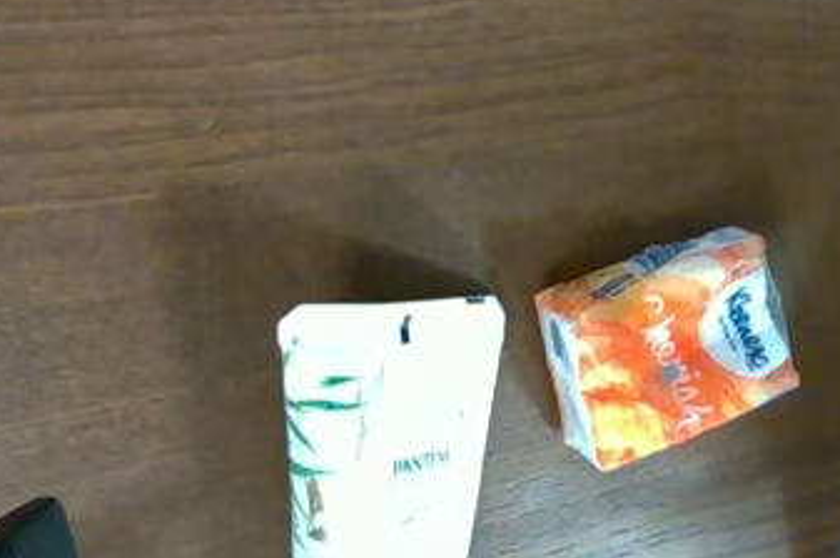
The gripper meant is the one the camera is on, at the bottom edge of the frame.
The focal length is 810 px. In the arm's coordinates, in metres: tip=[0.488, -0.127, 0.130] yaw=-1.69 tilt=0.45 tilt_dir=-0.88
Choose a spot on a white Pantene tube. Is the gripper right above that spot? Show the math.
White Pantene tube: pixel (390, 364)
Going straight down, the gripper lands at: (322, 339)
Offset right in the image ≈ 0.018 m
Offset up in the image ≈ -0.010 m
Image right, in the arm's axes = (cos(yaw), sin(yaw)) = (cos(-1.69), sin(-1.69)) = (-0.119, -0.993)
Image up, in the arm's axes = (-sin(yaw), cos(yaw)) = (0.993, -0.119)
Move = offset right * image right + offset up * image up = 0.018 * (-0.119, -0.993) + (-0.010) * (0.993, -0.119) = (-0.012, -0.017) m
Goal = tip + move = (0.488, -0.127) + (-0.012, -0.017) = (0.476, -0.144) m
Length of the move = sqrt((-0.012)^2 + (-0.017)^2) = 0.021 m
Lined up (within 0.02 m)? 0.021 >= 0.02, so no
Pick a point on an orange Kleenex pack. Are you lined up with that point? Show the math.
Orange Kleenex pack: pixel (666, 337)
Going straight down, the gripper lands at: (322, 339)
Offset right in the image ≈ 0.101 m
Offset up in the image ≈ -0.008 m
Image right, in the arm's axes = (cos(yaw), sin(yaw)) = (cos(-1.69), sin(-1.69)) = (-0.119, -0.993)
Image up, in the arm's axes = (-sin(yaw), cos(yaw)) = (0.993, -0.119)
Move = offset right * image right + offset up * image up = 0.101 * (-0.119, -0.993) + (-0.008) * (0.993, -0.119) = (-0.020, -0.099) m
Goal = tip + move = (0.488, -0.127) + (-0.020, -0.099) = (0.468, -0.226) m
Length of the move = sqrt((-0.020)^2 + (-0.099)^2) = 0.101 m
Lined up (within 0.02 m)? 0.101 >= 0.02, so no
